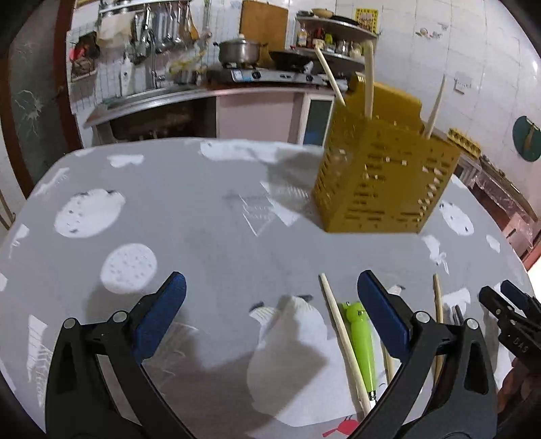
Where in the image do you see a wooden chopstick, and how far from the camera (in inches)? Don't guess: give 'missing' if it isn't shown. -> column 341, row 334, 5.5 inches
From the surface at column 257, row 373, how far is the surface at column 360, row 228? Reply in plain English. -> Roughly 7.2 inches in a straight line.
If you stretched a string from the surface at column 182, row 128 straight to the green-handled utensil located at column 361, row 351, how long would it be? Reply in plain English. Don't guess: give 'missing' if it isn't shown. -> Approximately 44.8 inches.
how far away is the yellow slotted utensil holder located at column 385, row 176 from the surface at column 190, row 228
Reply in plain English. Don't guess: give 'missing' if it isn't shown. -> Looks like 7.9 inches.
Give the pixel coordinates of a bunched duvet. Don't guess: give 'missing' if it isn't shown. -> missing
Where in the image do you see the grey patterned table, and how far from the camera (in inches)? Don't guess: give 'missing' if it isn't shown. -> column 202, row 209, 8.9 inches
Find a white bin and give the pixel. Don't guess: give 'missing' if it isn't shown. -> missing
